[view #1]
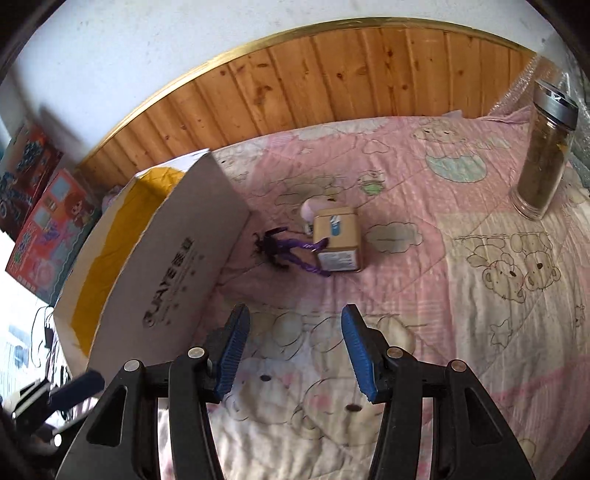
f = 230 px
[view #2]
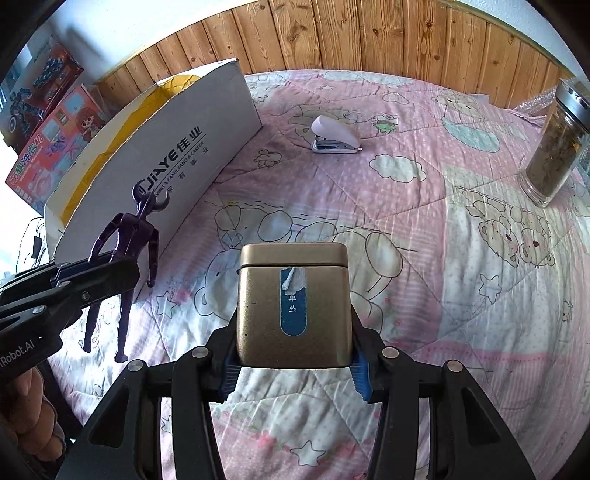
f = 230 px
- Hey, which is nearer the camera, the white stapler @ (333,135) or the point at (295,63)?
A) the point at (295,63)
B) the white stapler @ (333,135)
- B
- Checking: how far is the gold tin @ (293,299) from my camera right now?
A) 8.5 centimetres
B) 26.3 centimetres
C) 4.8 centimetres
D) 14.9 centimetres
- A
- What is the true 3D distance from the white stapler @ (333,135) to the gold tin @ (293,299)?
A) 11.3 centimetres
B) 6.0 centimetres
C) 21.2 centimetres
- C
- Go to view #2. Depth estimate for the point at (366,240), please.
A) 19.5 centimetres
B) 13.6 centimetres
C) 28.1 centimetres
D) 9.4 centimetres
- A
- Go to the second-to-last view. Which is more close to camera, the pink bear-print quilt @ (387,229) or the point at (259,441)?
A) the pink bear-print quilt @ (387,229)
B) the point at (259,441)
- B
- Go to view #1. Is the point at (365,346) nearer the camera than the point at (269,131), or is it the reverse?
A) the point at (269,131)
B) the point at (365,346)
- B
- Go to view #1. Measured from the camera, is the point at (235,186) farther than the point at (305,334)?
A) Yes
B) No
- A
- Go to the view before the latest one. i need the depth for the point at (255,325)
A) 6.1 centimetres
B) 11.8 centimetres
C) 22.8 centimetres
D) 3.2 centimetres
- C
